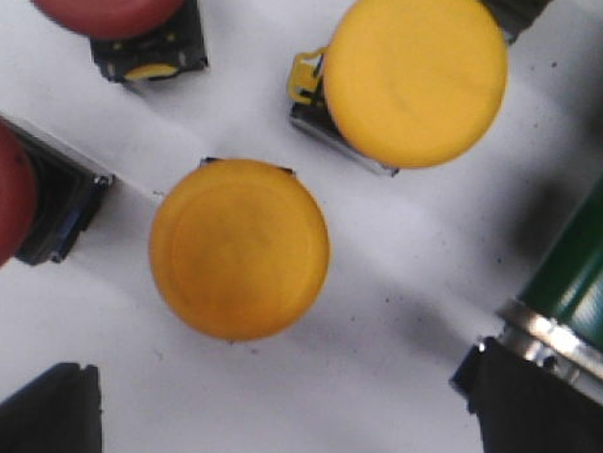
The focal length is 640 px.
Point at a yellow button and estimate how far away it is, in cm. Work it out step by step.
Position in the image: (238, 242)
Opposite edges: (239, 159), (239, 340)
Size in pixels = 340 − 159 = 181 px
Actual size ≈ 3.8 cm
Depth = focal length × actual size ÷ size in pixels = 640 × 3.8 ÷ 181 = 13.4 cm
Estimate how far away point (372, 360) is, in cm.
21.7
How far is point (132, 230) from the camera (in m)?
0.207
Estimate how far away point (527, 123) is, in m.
0.210
